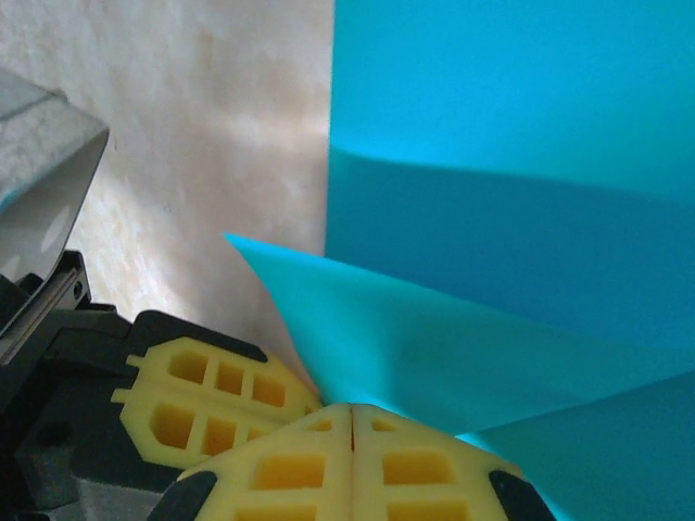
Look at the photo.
Query: Tell me: the surface at column 168, row 65 or the surface at column 599, row 419, which is nearer the camera?
Result: the surface at column 599, row 419
Query: Which one's further back, the surface at column 298, row 250 or the surface at column 375, row 207?
Result: the surface at column 298, row 250
Query: Depth to the surface at column 227, row 271, please.
Result: about 0.157 m
Query: Check: the surface at column 155, row 58 nearer than 0.26 m to camera? Reply YES or NO.
Result: YES
Query: What is the distance between the camera and the surface at column 553, row 372?
Result: about 0.077 m
Query: how far away is the surface at column 155, row 58 from the surface at column 298, row 250
Result: about 0.102 m
